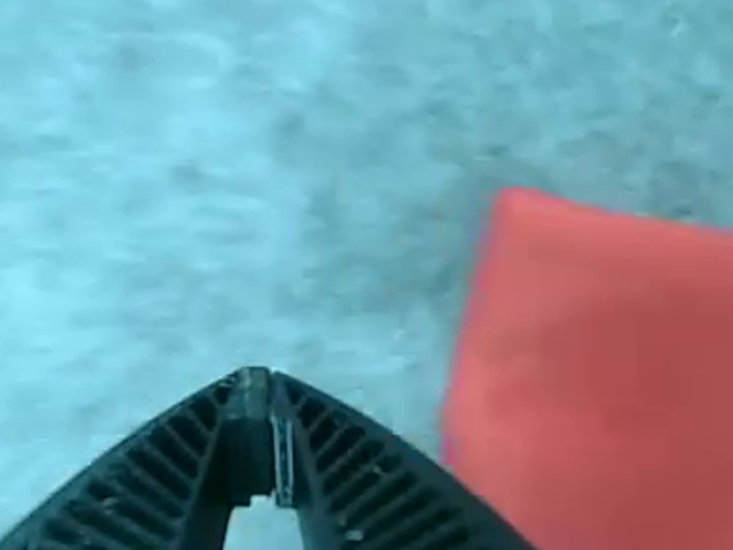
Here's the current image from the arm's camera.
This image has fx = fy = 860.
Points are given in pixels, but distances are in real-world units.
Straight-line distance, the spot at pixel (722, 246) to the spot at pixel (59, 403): four inches.
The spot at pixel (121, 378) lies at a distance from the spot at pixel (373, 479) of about two inches.
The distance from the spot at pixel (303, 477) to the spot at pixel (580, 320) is two inches.
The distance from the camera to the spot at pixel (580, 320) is five inches.
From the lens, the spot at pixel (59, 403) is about six inches away.
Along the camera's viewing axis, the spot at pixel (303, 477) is four inches out.
